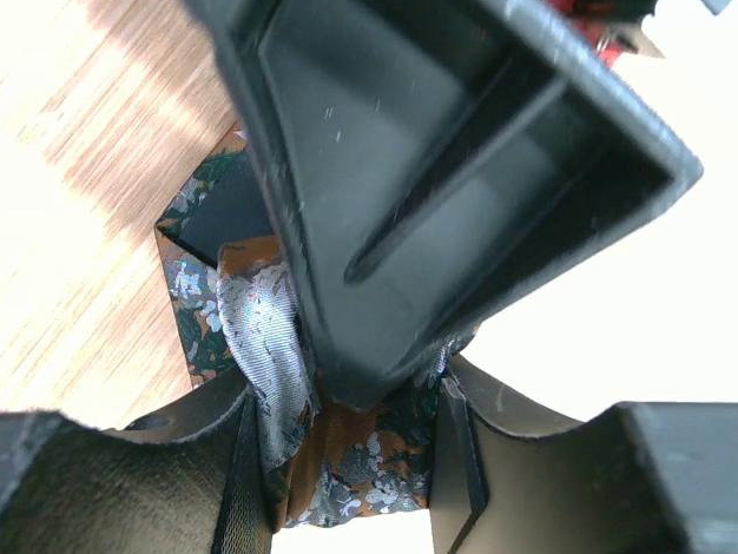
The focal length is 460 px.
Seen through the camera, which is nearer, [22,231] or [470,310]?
[470,310]

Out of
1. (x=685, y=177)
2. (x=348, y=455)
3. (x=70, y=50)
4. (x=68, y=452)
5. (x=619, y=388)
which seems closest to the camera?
(x=68, y=452)

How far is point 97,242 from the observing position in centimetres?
13.7

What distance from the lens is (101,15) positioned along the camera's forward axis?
131 millimetres

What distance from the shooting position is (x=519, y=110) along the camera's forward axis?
61mm

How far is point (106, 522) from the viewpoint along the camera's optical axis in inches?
1.14

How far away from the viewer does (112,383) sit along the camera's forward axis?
142 mm

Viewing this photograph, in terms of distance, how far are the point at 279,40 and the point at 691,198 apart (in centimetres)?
19.1

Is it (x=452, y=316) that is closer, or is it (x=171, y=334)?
(x=452, y=316)

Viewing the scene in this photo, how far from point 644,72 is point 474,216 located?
152 mm

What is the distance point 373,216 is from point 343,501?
6.9 centimetres

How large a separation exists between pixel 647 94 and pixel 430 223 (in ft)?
0.509

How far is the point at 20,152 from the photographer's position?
130mm

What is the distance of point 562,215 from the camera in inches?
2.83

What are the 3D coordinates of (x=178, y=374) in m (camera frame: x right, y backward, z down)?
(-0.061, -0.147, 0.031)

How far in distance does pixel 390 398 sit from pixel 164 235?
0.294 ft

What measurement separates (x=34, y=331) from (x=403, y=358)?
4.47 inches

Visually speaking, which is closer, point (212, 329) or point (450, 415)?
point (450, 415)

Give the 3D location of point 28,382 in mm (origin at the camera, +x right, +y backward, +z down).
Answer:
(-102, -136, 32)

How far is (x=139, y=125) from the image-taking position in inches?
5.38

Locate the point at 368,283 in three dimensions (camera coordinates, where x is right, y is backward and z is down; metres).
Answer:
(0.000, -0.086, 0.001)

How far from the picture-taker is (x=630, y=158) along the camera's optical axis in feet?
0.206

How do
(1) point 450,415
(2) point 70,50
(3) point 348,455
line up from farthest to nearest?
(2) point 70,50 > (3) point 348,455 > (1) point 450,415
